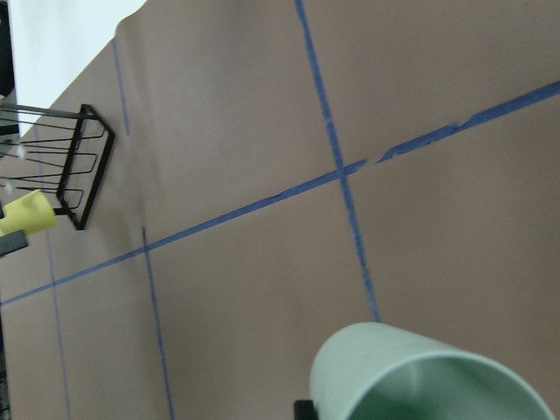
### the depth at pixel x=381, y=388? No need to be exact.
about 174 millimeters

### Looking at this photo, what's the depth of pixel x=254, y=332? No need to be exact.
about 534 millimeters

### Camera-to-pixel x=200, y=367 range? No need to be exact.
about 606 millimeters

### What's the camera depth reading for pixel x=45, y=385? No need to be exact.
about 982 millimeters

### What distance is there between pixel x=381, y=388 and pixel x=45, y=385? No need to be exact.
about 1076 millimeters

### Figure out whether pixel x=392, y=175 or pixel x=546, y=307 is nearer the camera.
pixel x=546, y=307

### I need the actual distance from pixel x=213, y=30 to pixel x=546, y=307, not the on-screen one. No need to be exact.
about 517 millimeters

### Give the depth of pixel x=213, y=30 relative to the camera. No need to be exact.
about 572 millimeters

